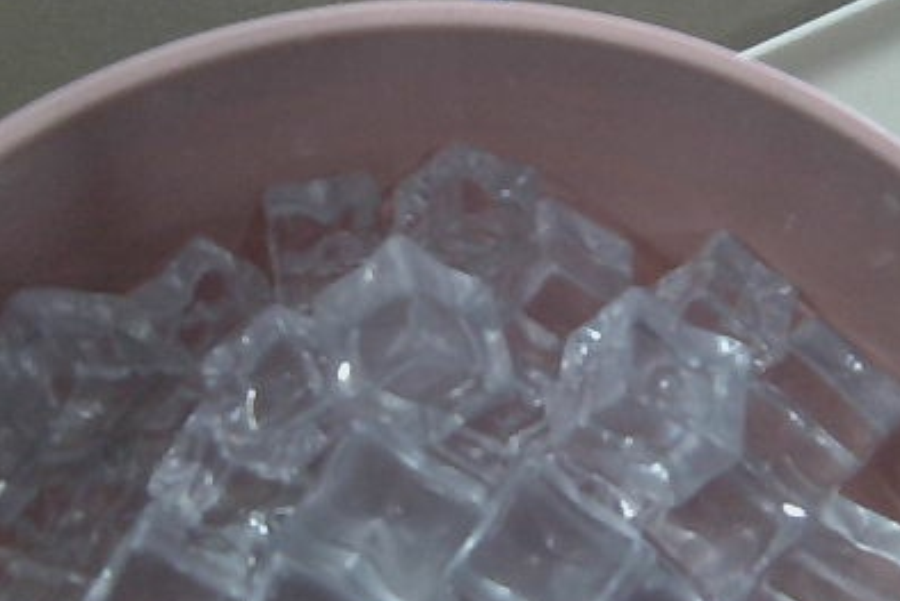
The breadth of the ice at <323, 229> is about 0.018 metres.
